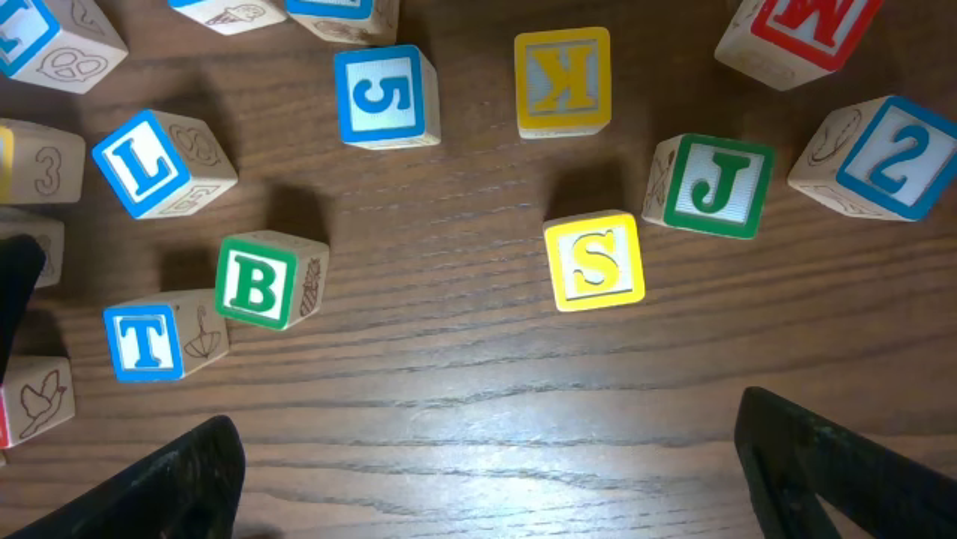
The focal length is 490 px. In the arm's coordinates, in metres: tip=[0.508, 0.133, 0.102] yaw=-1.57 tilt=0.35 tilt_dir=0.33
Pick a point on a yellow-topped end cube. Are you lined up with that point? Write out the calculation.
Yellow-topped end cube: at (592, 246)
Where the gripper would land: (505, 327)
Gap right in the image ≈ 0.030 m
Gap up in the image ≈ 0.036 m
Image right, in the arm's axes = (cos(yaw), sin(yaw)) = (cos(-1.57), sin(-1.57)) = (0.001, -1.000)
Image up, in the arm's axes = (-sin(yaw), cos(yaw)) = (1.000, 0.001)
Move = gap right · image right + gap up · image up = 0.030 · (0.001, -1.000) + 0.036 · (1.000, 0.001) = (0.036, -0.030) m
Goal = tip + move = (0.508, 0.133) + (0.036, -0.030) = (0.544, 0.103) m
Distance to move = √(0.036² + (-0.030)²) = 0.047 m
Lined up (within 0.02 m)? 0.047 ≥ 0.02, so no
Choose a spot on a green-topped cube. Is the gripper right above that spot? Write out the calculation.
Green-topped cube: at (709, 178)
Where the gripper would land: (505, 327)
Gap right in the image ≈ 0.066 m
Gap up in the image ≈ 0.058 m
Image right, in the arm's axes = (cos(yaw), sin(yaw)) = (cos(-1.57), sin(-1.57)) = (0.001, -1.000)
Image up, in the arm's axes = (-sin(yaw), cos(yaw)) = (1.000, 0.001)
Move = gap right · image right + gap up · image up = 0.066 · (0.001, -1.000) + 0.058 · (1.000, 0.001) = (0.058, -0.066) m
Goal = tip + move = (0.508, 0.133) + (0.058, -0.066) = (0.566, 0.067) m
Distance to move = √(0.058² + (-0.066)²) = 0.088 m
Lined up (within 0.02 m)? 0.088 ≥ 0.02, so no
